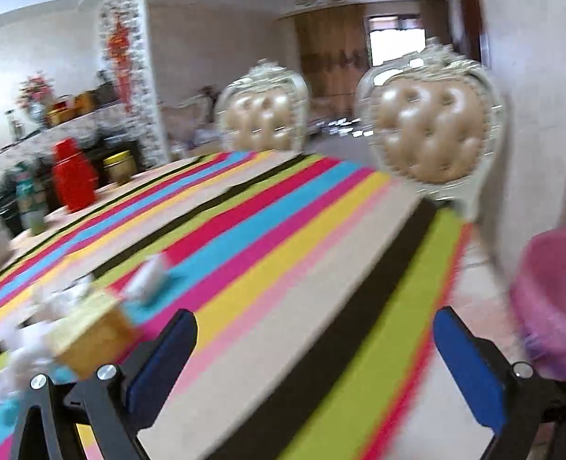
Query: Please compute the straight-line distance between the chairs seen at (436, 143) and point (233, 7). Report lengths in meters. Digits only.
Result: 4.460
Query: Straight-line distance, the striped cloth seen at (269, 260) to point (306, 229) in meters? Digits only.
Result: 0.083
